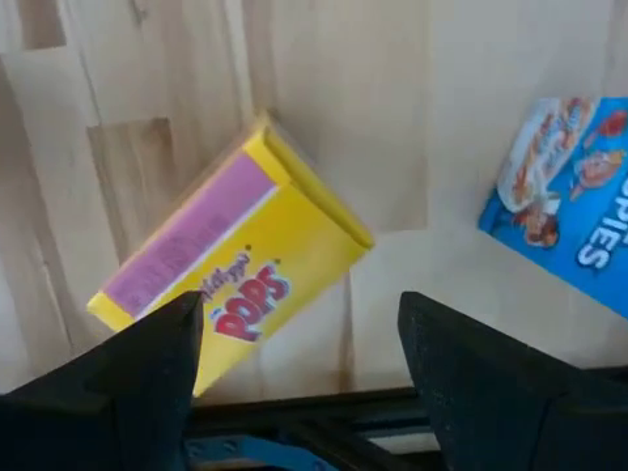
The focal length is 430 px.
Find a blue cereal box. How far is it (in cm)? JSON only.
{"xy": [584, 209], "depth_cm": 16.7}
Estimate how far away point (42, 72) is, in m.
0.211
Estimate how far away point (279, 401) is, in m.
0.271
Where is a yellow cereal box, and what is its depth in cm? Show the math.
Pixel: (261, 241)
Edges: (177, 211), (289, 317)
Size in the image = √((289 - 177)² + (317 - 211)²) = 154 px
Real size ≈ 4.3 cm
Depth = focal length · real size / size in the image = 430 · 4.3 / 154 = 12.0 cm
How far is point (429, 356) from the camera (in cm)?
9.0
